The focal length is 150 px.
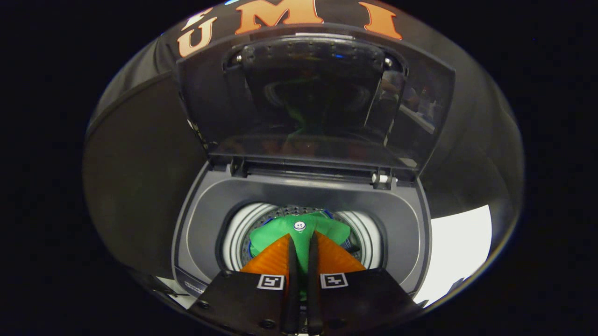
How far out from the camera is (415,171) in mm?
207

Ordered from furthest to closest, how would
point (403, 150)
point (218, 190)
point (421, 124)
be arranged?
point (218, 190) → point (403, 150) → point (421, 124)

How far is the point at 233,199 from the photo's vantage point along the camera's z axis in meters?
0.271

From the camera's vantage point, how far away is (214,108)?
16.7cm

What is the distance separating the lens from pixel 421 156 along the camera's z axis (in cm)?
18.4

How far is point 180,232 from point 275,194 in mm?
184

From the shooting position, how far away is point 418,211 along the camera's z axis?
18.6 cm

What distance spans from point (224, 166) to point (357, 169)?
0.738 feet

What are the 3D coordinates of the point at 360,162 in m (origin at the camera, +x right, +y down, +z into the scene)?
(0.085, -0.020, 0.213)

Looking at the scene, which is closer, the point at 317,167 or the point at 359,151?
the point at 359,151

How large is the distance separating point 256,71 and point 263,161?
15.0 cm

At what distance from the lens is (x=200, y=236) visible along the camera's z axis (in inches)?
7.55

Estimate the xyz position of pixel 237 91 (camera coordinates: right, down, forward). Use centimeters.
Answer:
(-8.0, -11.6, 14.7)

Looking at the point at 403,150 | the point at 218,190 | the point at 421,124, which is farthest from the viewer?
the point at 218,190

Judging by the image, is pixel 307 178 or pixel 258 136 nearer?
pixel 258 136

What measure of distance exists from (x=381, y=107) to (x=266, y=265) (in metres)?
0.207

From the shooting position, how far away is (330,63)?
0.113m

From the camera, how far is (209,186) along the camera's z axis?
8.74 inches

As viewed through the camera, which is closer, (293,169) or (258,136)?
(258,136)

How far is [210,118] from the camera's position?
0.590ft

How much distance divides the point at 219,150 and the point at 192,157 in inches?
2.96

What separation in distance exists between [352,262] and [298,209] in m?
0.201

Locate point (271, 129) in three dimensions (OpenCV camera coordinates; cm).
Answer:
(-4.1, -6.8, 19.0)
